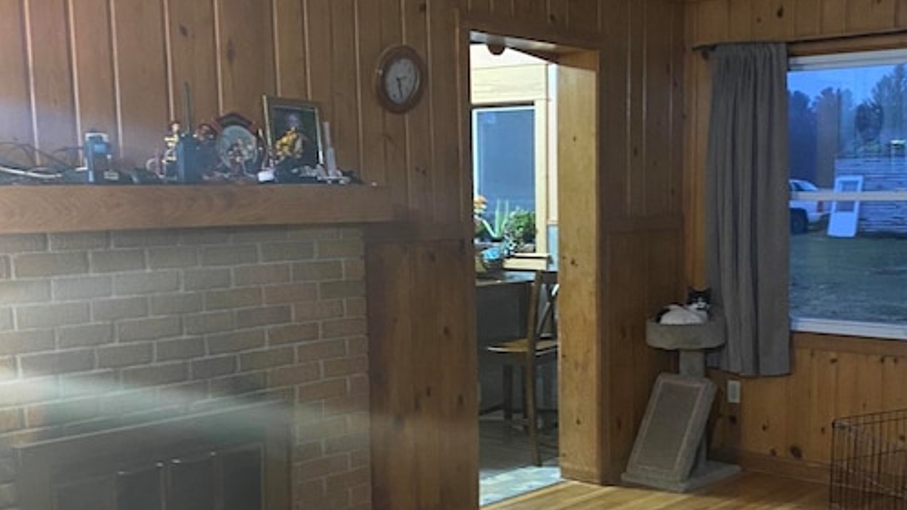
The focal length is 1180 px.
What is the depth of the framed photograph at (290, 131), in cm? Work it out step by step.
Opposite edges: (290, 99), (290, 175)
Real span ~ 24.7 cm
Apparent span = 175 - 99 = 76 px
Distance from the camera = focal length * real span / apparent span = 1180 * 24.7 / 76 = 383.5 cm
